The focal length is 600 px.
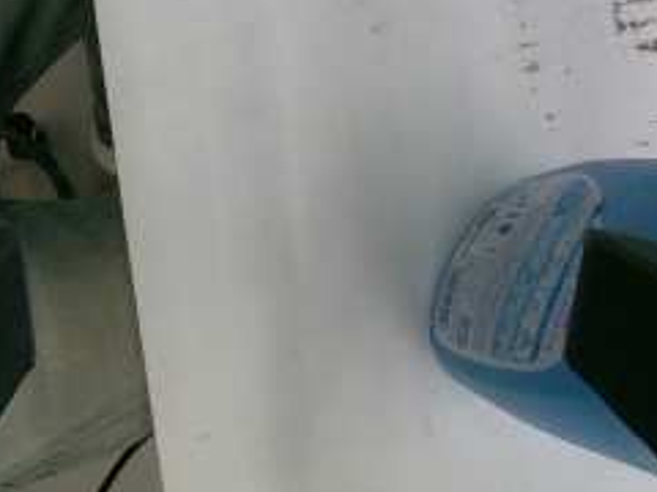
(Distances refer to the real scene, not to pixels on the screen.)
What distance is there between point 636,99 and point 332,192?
136mm

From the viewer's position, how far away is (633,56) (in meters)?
0.271

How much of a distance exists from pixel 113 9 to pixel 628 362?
237mm

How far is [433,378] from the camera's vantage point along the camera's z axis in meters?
0.258

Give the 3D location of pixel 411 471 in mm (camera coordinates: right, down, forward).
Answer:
(33, 93, 256)

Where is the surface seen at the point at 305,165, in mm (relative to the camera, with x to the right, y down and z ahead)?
(-11, -34, 254)

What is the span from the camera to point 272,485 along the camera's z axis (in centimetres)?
24.9

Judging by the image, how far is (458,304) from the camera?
0.740 feet

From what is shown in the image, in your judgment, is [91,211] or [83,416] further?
[91,211]

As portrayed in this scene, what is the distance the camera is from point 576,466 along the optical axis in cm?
26.4

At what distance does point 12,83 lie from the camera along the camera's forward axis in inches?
15.95

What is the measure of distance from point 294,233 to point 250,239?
0.061ft

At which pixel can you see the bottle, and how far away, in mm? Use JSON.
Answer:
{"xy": [516, 302], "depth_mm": 184}

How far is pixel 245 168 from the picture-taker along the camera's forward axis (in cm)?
25.1

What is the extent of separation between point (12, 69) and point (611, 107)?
14.83 inches

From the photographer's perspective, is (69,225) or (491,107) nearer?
(491,107)

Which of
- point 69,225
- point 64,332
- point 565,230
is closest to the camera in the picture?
point 565,230

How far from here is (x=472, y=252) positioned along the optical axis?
232 millimetres
